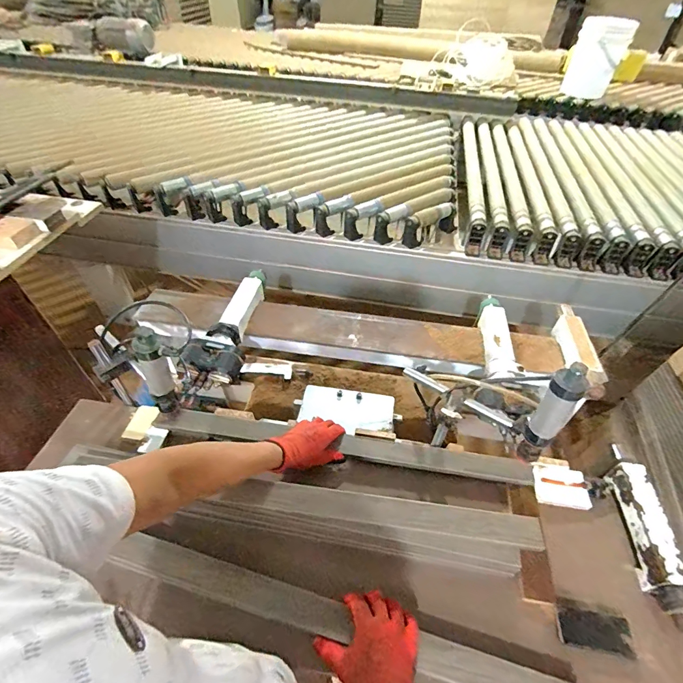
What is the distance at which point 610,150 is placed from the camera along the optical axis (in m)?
1.918

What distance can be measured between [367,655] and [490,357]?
2.223ft

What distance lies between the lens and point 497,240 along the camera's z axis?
4.444 ft

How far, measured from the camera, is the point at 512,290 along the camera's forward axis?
1.434 m

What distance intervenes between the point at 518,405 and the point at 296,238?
99.1 cm

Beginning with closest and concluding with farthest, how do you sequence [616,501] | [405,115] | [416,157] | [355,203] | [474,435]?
1. [616,501]
2. [474,435]
3. [355,203]
4. [416,157]
5. [405,115]

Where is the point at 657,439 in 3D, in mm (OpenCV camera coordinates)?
(966, 299, 1158)

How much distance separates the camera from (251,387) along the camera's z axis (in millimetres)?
1227

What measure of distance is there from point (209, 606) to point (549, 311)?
1.442 m

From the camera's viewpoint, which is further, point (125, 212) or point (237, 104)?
point (237, 104)

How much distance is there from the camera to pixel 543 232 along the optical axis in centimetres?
133.0

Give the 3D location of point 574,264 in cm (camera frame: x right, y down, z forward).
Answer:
(82.3, -27.0, 134.0)

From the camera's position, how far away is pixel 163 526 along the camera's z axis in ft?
2.153

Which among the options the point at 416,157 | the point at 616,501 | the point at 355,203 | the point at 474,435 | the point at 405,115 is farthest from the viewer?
the point at 405,115

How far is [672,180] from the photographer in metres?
1.718

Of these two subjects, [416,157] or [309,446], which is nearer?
[309,446]

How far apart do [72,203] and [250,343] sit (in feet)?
2.171

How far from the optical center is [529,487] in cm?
73.7

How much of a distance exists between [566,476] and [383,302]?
39.02 inches

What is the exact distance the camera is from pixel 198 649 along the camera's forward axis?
0.444 meters

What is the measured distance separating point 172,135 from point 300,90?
2.692 feet

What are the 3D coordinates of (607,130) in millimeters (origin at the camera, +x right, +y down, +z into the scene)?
(1488, -1182, 2122)

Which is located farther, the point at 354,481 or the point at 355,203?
the point at 355,203
